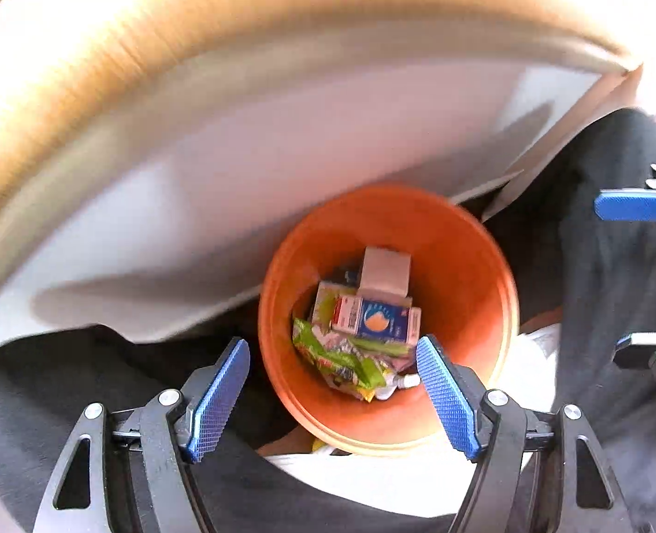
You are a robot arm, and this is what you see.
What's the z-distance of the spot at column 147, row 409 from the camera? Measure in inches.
2.4 inches

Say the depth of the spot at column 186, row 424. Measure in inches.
2.4 inches

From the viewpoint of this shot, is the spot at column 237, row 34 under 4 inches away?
Yes

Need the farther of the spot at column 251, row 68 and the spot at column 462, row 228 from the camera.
The spot at column 462, row 228

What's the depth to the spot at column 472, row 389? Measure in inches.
3.0 inches

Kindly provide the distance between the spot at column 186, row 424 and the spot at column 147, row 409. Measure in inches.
0.5 inches

